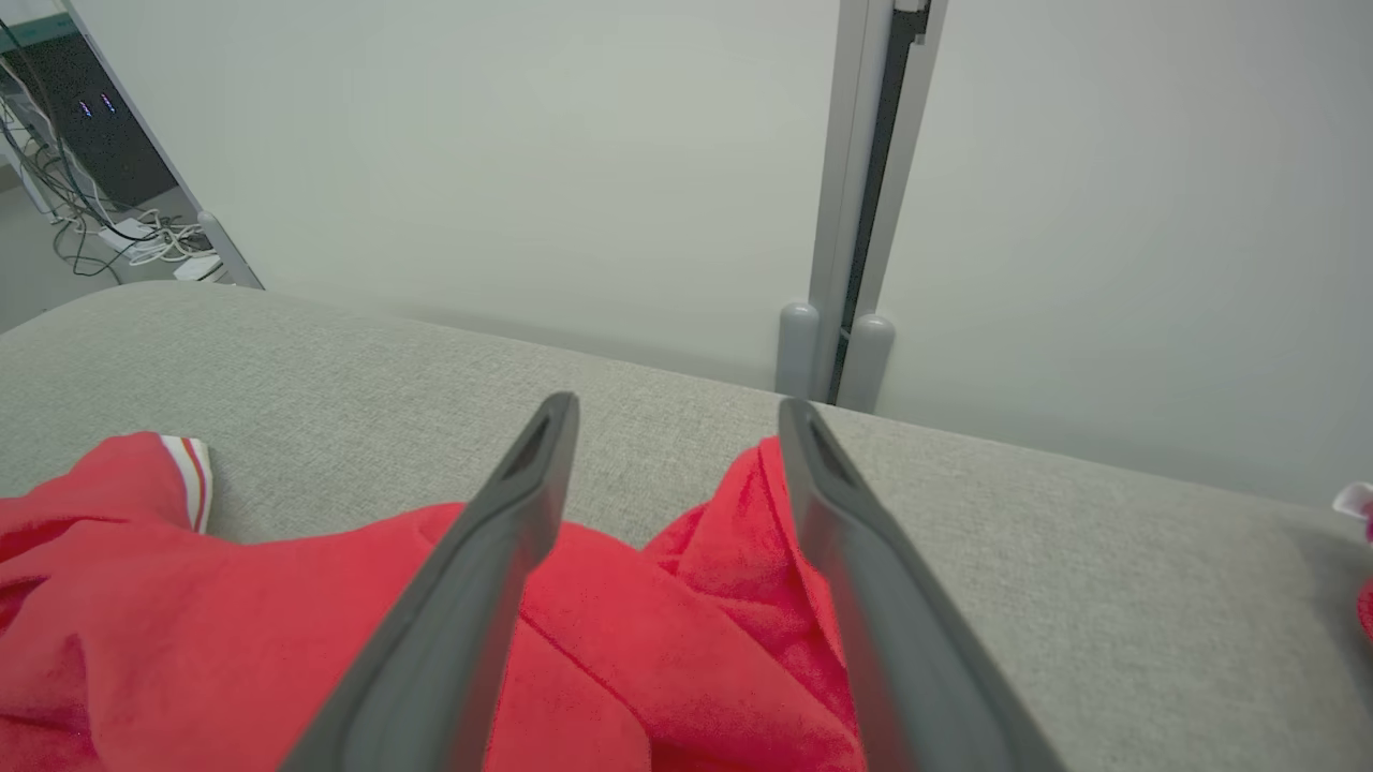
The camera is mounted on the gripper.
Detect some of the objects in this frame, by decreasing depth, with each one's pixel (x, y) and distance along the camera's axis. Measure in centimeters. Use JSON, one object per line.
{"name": "white cable", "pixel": [173, 249], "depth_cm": 130.6}
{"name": "white power adapter", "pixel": [211, 268], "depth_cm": 115.4}

